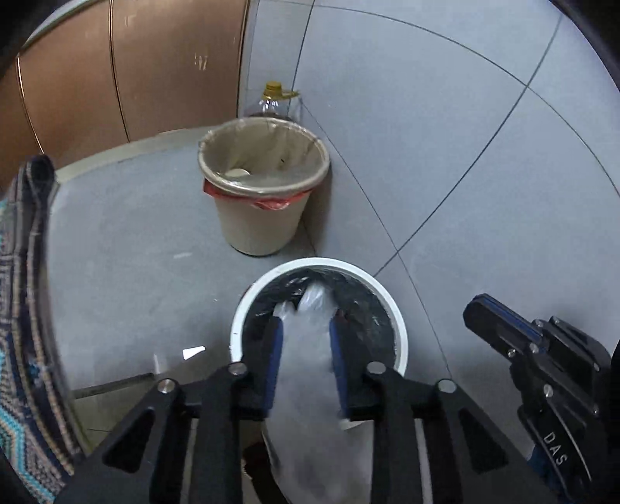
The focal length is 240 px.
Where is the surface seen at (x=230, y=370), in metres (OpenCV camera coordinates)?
(-0.028, 0.040, 0.077)

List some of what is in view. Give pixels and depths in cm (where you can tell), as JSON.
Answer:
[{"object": "beige lined bin", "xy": [263, 216], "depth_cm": 45.7}, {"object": "clear plastic bag", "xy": [310, 372]}, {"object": "white-rimmed bin", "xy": [401, 333], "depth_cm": 31.4}]

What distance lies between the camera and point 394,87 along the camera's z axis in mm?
253

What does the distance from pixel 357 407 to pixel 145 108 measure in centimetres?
97.4

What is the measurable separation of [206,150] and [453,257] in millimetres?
473

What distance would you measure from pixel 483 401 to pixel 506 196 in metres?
0.25

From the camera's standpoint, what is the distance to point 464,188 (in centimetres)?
20.9

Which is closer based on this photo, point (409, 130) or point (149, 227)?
point (409, 130)

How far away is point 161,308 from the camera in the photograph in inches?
19.61

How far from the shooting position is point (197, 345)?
1.573ft

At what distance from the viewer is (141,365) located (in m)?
0.42

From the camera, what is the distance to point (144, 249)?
0.56 m

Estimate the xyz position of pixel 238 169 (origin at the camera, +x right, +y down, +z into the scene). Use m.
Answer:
(-0.177, -0.235, 0.564)

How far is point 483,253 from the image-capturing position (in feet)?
0.66

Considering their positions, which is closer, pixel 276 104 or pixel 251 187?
pixel 251 187

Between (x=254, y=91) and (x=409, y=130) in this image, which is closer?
(x=409, y=130)

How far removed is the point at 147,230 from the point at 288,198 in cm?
48.1

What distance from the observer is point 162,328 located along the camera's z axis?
1.561ft
